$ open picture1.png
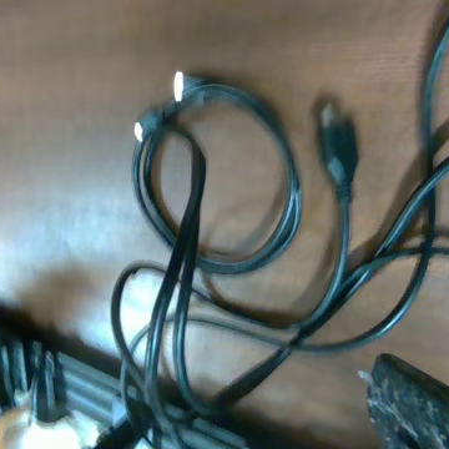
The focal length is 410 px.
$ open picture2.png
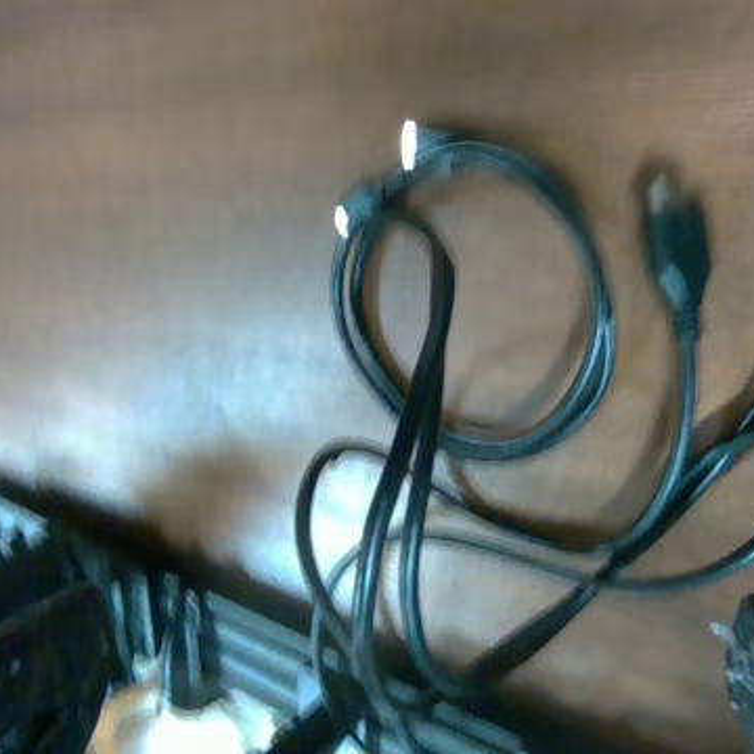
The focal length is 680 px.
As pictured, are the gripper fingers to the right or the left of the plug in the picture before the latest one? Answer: left
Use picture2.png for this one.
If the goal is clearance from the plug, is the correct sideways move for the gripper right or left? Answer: left
